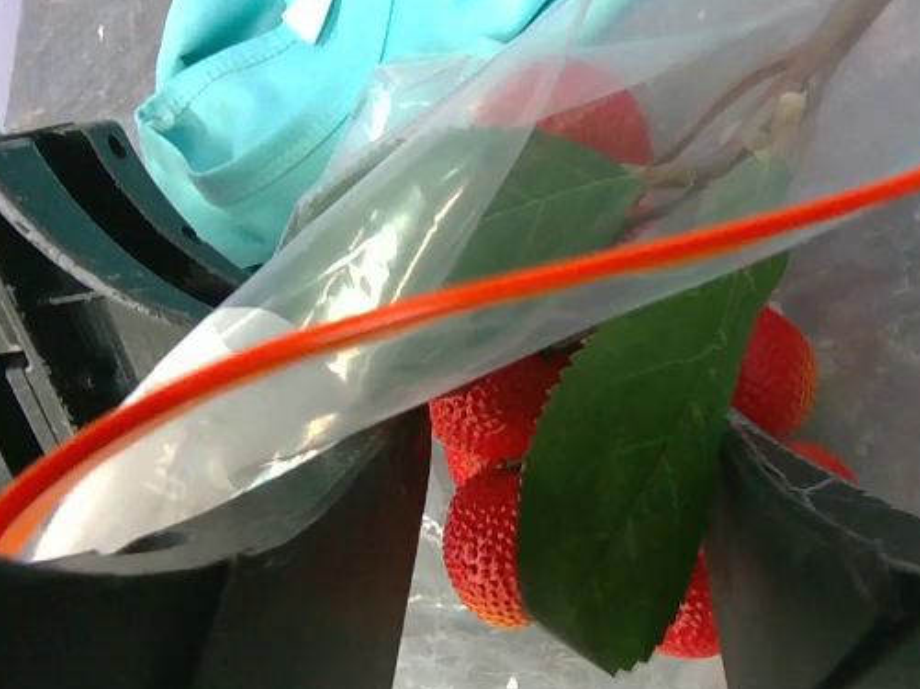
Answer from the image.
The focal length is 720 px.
If the robot shifts sideways to the camera's right, does it go away from or toward the green leaf at (621,463)?

toward

Rotate the picture 90 degrees anticlockwise: which edge, bottom or top, is the green leaf at (621,463) now closer to?

top

